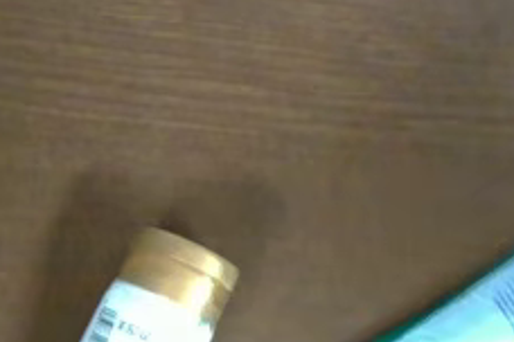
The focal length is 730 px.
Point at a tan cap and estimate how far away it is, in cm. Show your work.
Position in the image: (176, 268)
Opposite edges: (132, 247), (229, 296)
Span in the image = sqrt((229 - 132)^2 + (296 - 247)^2) = 109 px
Actual span: about 4.5 cm
Distance from the camera = focal length * actual span / span in the image = 730 * 4.5 / 109 = 30.1 cm
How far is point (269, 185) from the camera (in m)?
0.350
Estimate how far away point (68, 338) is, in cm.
33.3
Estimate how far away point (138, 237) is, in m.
0.310
